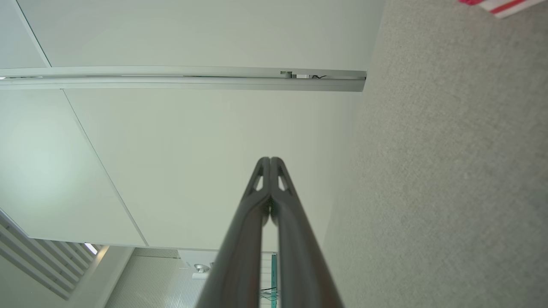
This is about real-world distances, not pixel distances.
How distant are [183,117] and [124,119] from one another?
0.751 ft

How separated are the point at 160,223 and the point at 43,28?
0.921 metres

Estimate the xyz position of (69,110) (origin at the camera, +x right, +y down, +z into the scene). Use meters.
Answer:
(-0.758, -0.154, 0.754)

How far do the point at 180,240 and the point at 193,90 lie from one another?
2.905 ft

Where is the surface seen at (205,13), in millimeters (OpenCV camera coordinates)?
(-187, -386, 578)

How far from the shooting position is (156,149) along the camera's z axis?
0.836 metres

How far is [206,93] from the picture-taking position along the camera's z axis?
70.4 cm

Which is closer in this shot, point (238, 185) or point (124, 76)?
point (124, 76)

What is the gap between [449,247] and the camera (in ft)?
0.545

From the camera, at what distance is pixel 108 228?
114.8 centimetres

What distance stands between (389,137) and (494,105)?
13.0 centimetres

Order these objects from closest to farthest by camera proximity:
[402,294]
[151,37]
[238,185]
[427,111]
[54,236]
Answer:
[427,111] → [402,294] → [151,37] → [238,185] → [54,236]

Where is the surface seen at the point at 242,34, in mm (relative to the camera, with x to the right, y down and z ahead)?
(-88, -340, 603)

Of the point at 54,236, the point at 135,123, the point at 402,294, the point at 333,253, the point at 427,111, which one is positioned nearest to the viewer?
the point at 427,111

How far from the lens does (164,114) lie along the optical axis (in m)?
0.752

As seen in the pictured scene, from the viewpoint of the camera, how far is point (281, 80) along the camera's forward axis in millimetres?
672

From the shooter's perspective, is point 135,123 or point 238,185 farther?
point 238,185

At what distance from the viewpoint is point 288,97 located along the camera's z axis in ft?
2.292

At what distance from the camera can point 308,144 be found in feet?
2.617

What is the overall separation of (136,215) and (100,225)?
10.56 inches

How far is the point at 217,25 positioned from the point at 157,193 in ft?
2.557

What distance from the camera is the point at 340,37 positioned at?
1.940 ft
